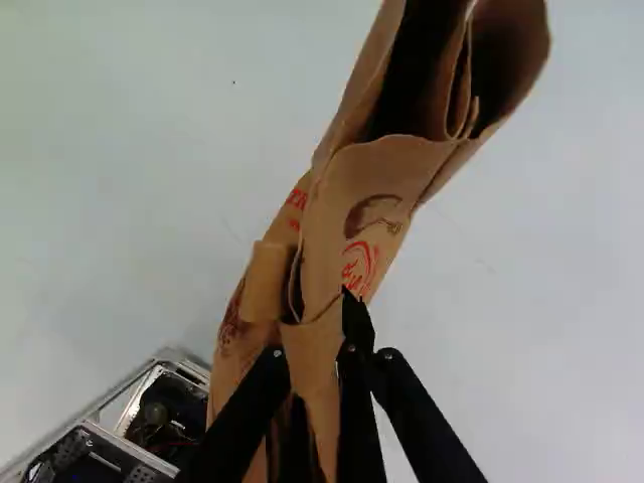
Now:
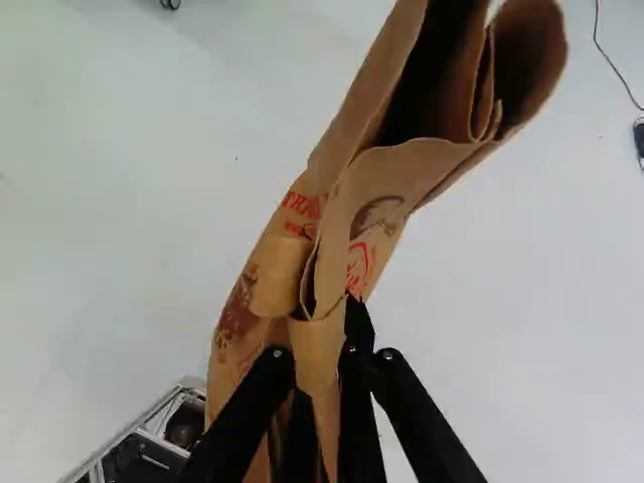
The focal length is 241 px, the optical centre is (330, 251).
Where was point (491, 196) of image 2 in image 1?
[564, 166]
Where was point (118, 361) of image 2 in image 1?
[94, 320]
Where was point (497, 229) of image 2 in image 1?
[562, 211]
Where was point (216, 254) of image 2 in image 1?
[203, 208]
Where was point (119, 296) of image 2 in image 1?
[92, 248]
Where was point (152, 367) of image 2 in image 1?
[131, 331]
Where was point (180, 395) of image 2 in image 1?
[157, 368]
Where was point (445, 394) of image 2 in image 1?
[456, 396]
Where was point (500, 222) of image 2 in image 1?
[568, 202]
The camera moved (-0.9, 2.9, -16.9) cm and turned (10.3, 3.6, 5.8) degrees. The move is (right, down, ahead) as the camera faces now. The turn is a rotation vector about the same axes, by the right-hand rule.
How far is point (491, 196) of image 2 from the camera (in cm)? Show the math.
Same point in image 1: (564, 166)
Lens distortion: too large to triangulate
Estimated depth ≈ 96.5 cm
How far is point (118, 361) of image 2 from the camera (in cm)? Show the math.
Same point in image 1: (94, 320)
Lens distortion: small
With the camera's turn undone = (94, 320) rotated by (-10.3, -3.6, -5.8) degrees = (52, 406)
Shift in x = 52 - 118 = -66 px
Pixels from centre = 52 - 330 = -278 px
Depth = (focal length × move right - pixels from centre × move ahead) / shift = (241 × (-0.9) - (-278) × (-16.9)) / (-66) = (-216.9 - 4698.2) / (-66) = -4915.1 / (-66) = 74.5 cm
